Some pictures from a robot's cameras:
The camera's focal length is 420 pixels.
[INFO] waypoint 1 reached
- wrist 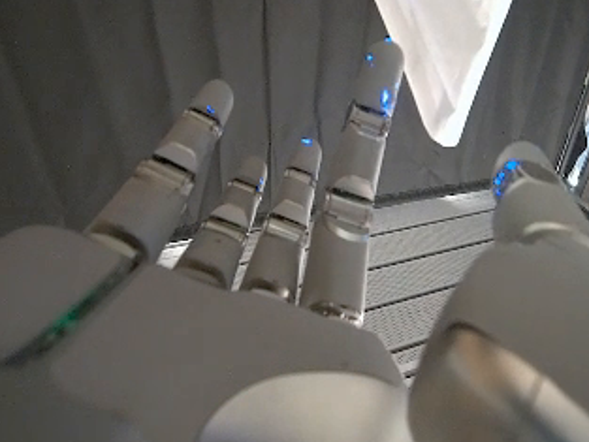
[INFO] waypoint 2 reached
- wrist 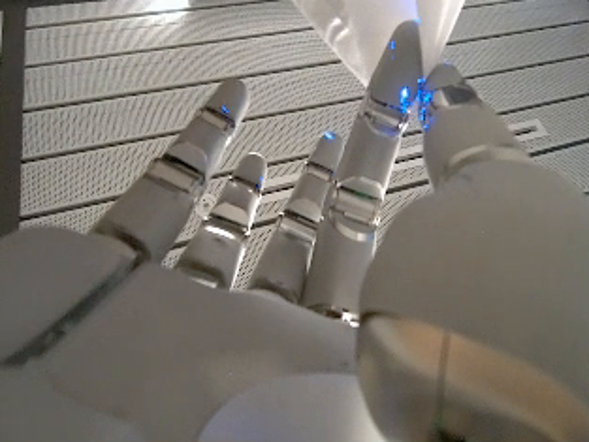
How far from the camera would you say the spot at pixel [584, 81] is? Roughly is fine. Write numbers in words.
sixty-seven inches
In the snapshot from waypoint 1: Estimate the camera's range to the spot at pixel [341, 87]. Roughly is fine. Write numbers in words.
thirty inches
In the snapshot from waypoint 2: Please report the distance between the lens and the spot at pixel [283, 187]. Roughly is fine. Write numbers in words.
fifty-four inches
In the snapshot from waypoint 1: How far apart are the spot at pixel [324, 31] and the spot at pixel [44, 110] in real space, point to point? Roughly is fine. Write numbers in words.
eighteen inches
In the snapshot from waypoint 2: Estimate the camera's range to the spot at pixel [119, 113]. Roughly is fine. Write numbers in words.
fifty-nine inches
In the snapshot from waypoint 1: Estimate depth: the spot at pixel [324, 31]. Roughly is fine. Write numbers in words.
twenty-eight inches
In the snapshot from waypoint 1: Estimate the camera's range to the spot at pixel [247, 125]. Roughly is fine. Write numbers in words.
thirty inches
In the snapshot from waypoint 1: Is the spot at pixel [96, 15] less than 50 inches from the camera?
yes
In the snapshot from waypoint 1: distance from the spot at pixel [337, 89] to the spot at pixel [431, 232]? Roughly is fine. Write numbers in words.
fifty-four inches
